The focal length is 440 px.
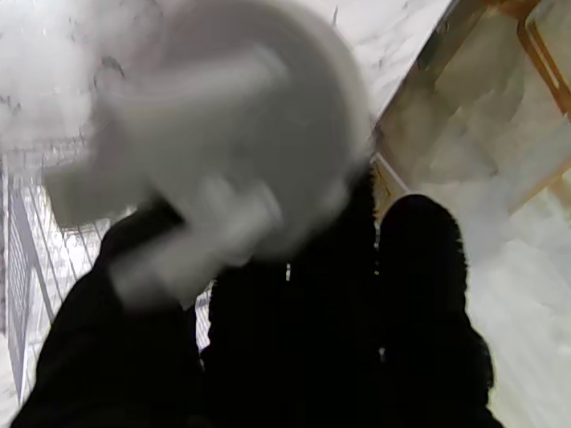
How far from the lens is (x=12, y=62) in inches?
10.51

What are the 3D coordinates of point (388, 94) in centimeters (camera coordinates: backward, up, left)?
(-53.4, 14.1, -11.9)

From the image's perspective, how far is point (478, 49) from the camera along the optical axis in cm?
67.5

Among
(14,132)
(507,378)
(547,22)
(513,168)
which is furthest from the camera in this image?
(507,378)

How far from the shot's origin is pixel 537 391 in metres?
0.666

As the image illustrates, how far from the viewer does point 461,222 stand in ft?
2.422

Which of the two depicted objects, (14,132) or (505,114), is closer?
(14,132)

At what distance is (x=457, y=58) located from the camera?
70.6 centimetres

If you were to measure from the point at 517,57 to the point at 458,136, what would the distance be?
0.454 feet

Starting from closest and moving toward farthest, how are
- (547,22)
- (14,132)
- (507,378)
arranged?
(14,132), (547,22), (507,378)

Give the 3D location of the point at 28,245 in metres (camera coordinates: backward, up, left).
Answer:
(-0.295, -0.022, 0.183)

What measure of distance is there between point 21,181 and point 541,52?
2.053 ft

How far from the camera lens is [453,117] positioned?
2.374 ft

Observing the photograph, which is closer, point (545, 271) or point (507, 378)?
point (545, 271)

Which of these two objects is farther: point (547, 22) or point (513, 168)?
point (513, 168)

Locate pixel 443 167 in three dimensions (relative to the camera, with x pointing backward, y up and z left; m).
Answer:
(-0.756, 0.077, -0.259)

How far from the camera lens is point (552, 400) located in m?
0.647

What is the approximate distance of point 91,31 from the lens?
280 millimetres

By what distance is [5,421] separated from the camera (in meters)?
0.790

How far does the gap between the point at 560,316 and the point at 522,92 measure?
0.304m

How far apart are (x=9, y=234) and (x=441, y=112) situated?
2.132 ft

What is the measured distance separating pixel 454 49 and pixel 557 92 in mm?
182

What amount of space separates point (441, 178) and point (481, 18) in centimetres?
24.5
